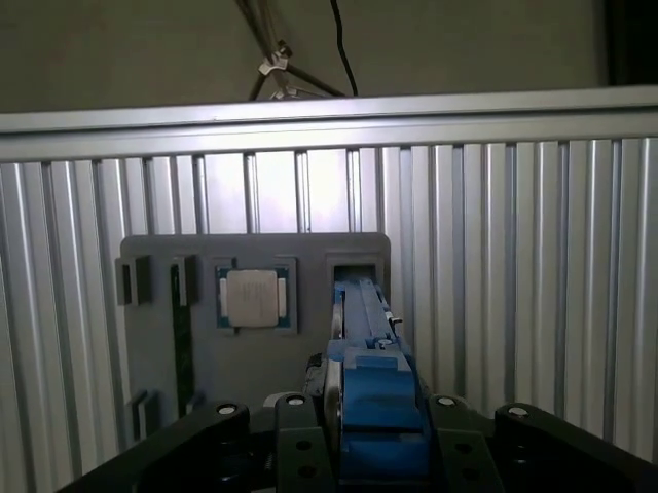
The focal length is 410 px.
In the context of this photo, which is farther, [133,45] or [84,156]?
[133,45]

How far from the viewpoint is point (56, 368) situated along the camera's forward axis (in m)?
0.322

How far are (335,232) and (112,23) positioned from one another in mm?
1177

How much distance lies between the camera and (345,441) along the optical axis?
4.15 inches

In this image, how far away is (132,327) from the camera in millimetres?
312

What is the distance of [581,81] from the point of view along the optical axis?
3.541 feet

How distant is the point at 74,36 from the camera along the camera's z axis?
3.665ft

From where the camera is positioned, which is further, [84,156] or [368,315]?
[84,156]

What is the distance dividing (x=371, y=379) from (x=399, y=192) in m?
0.215

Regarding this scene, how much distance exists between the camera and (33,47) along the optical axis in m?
1.131

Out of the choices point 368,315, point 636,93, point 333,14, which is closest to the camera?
point 368,315

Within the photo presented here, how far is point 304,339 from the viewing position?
0.310 metres

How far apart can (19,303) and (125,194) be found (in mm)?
124

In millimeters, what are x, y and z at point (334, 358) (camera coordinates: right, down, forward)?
(2, 35, 135)

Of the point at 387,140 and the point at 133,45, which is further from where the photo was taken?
the point at 133,45

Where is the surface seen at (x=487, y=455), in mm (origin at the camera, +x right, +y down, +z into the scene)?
(34, 44, 87)

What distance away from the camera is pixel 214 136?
30.7 cm

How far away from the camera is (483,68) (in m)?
1.083

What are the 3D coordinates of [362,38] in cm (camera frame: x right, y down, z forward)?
(9.1, -57.2, 108.1)

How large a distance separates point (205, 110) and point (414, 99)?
0.517 ft

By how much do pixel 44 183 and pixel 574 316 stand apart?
425 mm

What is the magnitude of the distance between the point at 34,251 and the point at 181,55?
0.974m

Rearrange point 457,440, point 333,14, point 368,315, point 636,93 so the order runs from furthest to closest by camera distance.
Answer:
point 333,14, point 636,93, point 368,315, point 457,440
